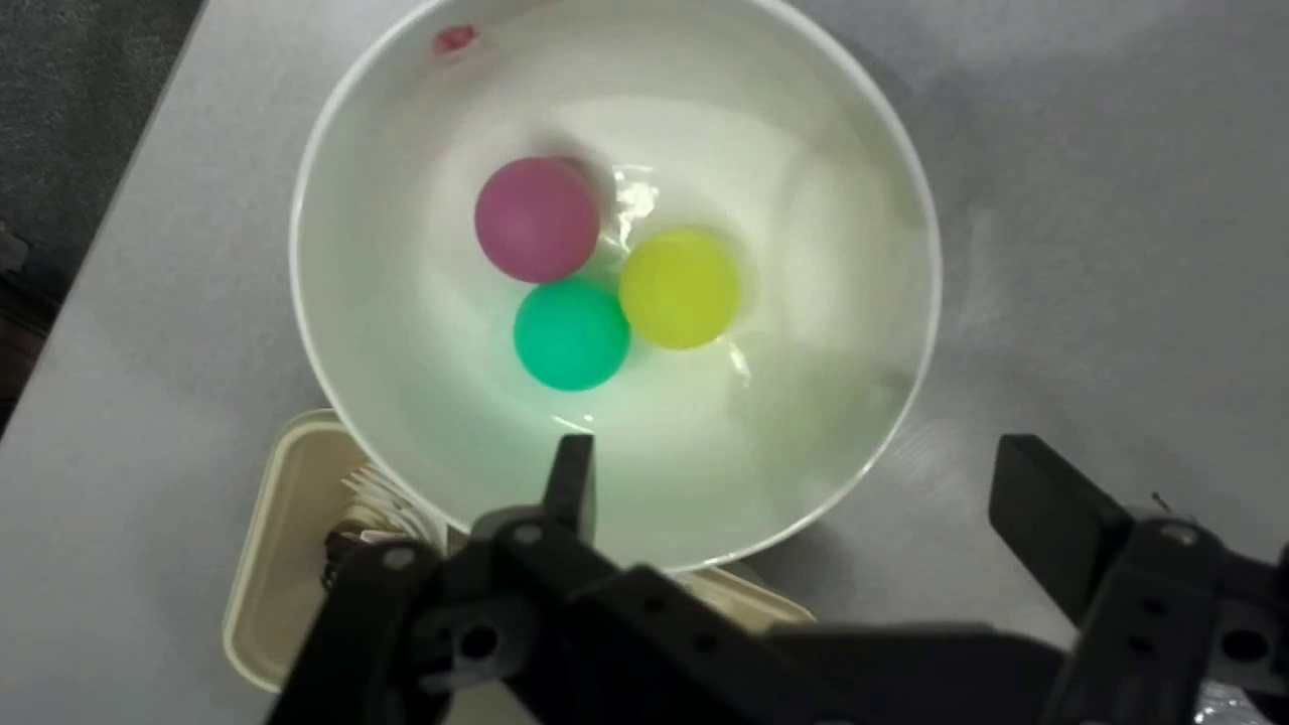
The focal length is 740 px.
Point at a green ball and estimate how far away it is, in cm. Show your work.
Position in the image: (571, 335)
Edges: (516, 352), (624, 319)
Size in the image = √((624 - 516)² + (352 - 319)²) = 113 px
Actual size ≈ 3.8 cm
Distance = focal length · actual size / size in the image = 740 · 3.8 / 113 = 24.9 cm
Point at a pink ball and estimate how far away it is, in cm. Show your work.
Position in the image: (537, 220)
Edges: (537, 157), (537, 283)
Size in the image = 283 - 157 = 126 px
Actual size ≈ 3.9 cm
Distance = focal length · actual size / size in the image = 740 · 3.9 / 126 = 22.9 cm
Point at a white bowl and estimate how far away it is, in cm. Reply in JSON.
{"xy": [424, 331], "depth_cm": 25.2}
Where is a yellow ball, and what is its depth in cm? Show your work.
Position in the image: (679, 288)
Edges: (620, 304), (740, 274)
Size in the image = √((740 - 620)² + (304 - 274)²) = 124 px
Actual size ≈ 4.1 cm
Distance = focal length · actual size / size in the image = 740 · 4.1 / 124 = 24.5 cm
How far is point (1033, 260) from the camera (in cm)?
25.8
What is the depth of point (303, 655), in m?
0.090
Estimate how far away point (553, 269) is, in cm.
23.2
